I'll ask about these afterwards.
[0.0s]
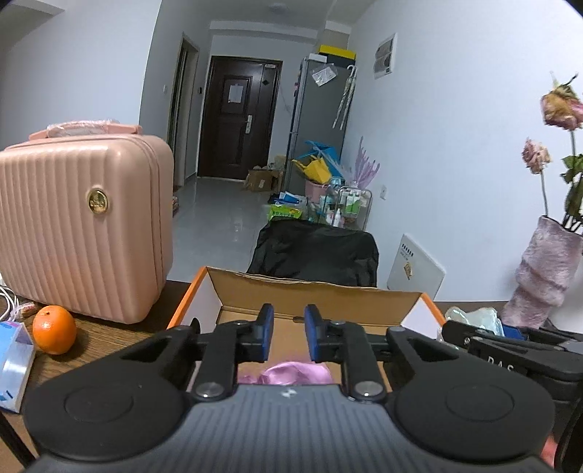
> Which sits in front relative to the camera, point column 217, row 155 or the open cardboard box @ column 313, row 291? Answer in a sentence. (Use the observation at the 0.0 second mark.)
The open cardboard box @ column 313, row 291 sits closer.
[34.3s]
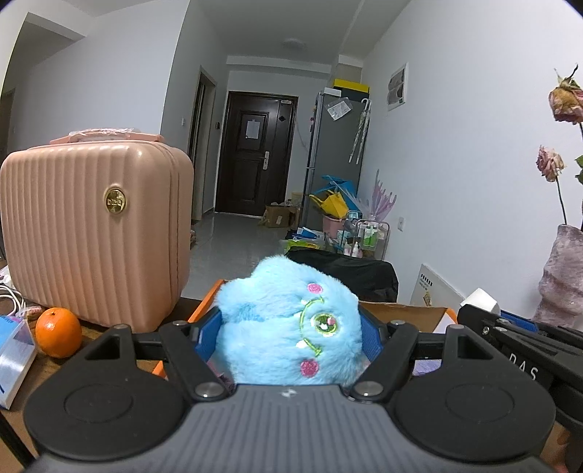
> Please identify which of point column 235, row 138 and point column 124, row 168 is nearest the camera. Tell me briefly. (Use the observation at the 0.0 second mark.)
Going with point column 124, row 168.
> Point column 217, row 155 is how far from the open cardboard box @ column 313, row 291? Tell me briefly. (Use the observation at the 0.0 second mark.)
Around 442 cm, point to point.
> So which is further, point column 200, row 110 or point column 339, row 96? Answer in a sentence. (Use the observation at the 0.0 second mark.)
Point column 200, row 110, it's more distant.
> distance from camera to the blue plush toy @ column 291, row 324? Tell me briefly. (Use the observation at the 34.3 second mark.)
About 12 cm from the camera.
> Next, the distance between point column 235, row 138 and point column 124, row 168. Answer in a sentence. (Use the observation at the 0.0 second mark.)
I'd say 440 cm.
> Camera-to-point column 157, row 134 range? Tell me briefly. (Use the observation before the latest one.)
About 253 cm from the camera.
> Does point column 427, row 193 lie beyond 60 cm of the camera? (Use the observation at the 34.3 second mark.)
yes
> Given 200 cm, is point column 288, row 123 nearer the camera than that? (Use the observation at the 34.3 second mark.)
no
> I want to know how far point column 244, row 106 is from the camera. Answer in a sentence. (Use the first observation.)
I'd say 401 cm.
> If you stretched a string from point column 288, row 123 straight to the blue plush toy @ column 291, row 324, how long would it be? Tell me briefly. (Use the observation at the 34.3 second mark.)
Somewhere around 460 cm.
